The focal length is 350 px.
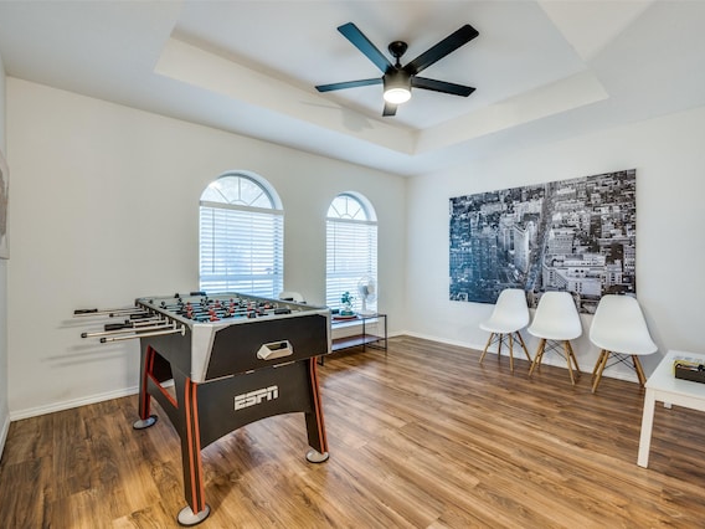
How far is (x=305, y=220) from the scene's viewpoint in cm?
436

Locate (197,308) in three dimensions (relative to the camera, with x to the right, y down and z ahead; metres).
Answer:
(-1.09, 0.31, 2.43)

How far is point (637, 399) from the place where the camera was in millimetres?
3017

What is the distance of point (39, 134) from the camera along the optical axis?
2681 mm

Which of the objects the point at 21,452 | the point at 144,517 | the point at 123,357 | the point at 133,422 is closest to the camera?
the point at 144,517

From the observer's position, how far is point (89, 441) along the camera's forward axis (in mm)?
2279

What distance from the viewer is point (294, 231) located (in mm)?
4249

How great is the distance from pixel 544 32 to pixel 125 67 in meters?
2.99

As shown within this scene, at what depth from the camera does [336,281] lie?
486 cm

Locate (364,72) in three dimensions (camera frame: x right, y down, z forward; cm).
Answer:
(10, -169, 304)

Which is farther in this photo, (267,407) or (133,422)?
(133,422)

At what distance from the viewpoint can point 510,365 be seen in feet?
12.6

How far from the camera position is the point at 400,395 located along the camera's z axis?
3.07m

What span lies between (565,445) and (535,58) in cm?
288

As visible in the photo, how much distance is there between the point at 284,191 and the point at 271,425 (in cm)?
263

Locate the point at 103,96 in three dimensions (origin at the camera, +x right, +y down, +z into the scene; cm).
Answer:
(-209, -141, 287)

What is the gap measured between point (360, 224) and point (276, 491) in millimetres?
3812

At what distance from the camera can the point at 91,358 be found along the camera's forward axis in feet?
9.47

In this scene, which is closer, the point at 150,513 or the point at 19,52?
the point at 150,513

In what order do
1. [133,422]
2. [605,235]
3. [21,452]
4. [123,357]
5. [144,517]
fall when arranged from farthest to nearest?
[605,235] → [123,357] → [133,422] → [21,452] → [144,517]

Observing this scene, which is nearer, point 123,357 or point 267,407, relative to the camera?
point 267,407

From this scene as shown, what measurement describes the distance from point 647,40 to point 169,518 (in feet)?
12.3

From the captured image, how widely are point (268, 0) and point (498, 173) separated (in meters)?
3.37
